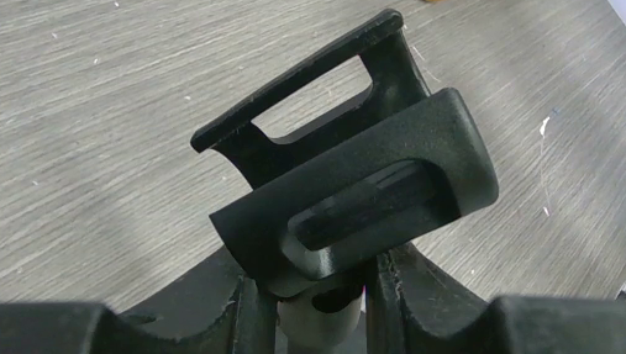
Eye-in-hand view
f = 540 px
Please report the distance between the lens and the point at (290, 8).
38.1 cm
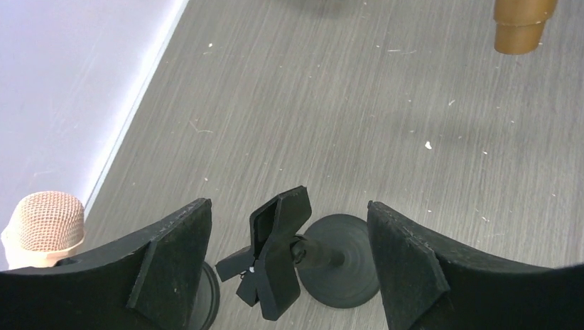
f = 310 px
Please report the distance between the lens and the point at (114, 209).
51.6 cm
